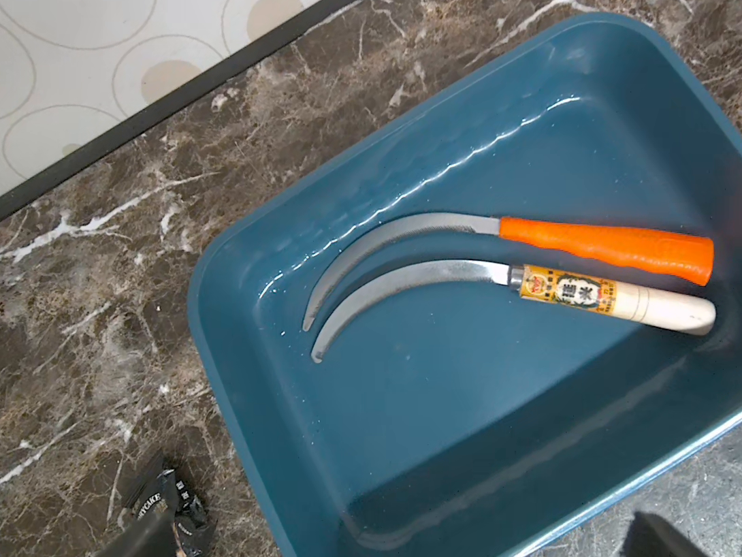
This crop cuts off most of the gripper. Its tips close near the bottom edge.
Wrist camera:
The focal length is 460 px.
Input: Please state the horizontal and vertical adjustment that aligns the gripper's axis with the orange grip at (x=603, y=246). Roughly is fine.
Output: 14 centimeters right / 4 centimeters down
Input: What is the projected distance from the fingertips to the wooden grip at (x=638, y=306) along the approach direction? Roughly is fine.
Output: around 20 centimeters
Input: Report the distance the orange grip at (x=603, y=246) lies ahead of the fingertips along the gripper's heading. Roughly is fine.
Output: around 24 centimeters
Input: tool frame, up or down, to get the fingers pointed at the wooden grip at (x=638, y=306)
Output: down
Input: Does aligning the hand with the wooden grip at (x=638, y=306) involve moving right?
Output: yep
